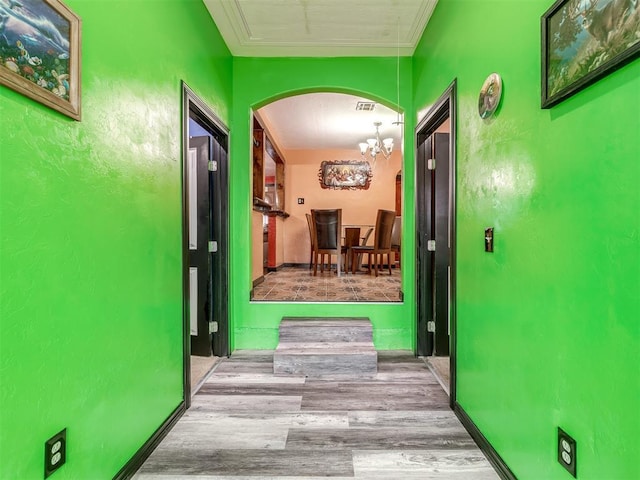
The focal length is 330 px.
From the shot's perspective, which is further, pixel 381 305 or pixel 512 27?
pixel 381 305

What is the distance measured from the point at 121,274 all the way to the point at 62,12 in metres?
0.93

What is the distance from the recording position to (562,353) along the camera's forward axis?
42.8 inches

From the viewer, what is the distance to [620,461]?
886 mm

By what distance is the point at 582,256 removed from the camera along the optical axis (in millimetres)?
996

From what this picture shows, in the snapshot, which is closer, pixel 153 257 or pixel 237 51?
pixel 153 257

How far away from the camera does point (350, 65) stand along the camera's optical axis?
117 inches

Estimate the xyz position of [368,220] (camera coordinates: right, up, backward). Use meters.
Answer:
(1.03, 0.41, -7.11)

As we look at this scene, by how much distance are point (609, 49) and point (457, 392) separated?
69.2 inches

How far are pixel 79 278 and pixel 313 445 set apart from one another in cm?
130

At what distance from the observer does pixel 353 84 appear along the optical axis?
2971 mm

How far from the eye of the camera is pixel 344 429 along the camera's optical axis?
5.91ft

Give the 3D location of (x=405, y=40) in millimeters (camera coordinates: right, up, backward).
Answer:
(696, 1624, -2723)

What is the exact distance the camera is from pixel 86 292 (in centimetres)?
120

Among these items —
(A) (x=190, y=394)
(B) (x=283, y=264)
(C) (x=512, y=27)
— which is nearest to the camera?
(C) (x=512, y=27)

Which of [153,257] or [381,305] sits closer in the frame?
[153,257]

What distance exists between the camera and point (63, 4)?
1066mm

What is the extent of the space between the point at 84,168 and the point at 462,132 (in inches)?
70.8

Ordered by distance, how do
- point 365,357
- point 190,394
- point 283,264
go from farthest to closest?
point 283,264
point 365,357
point 190,394

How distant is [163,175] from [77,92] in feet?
2.10

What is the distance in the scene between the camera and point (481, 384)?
1656 mm

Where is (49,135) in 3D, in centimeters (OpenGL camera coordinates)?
(-84, 32, -103)

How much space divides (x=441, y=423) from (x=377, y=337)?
3.76ft
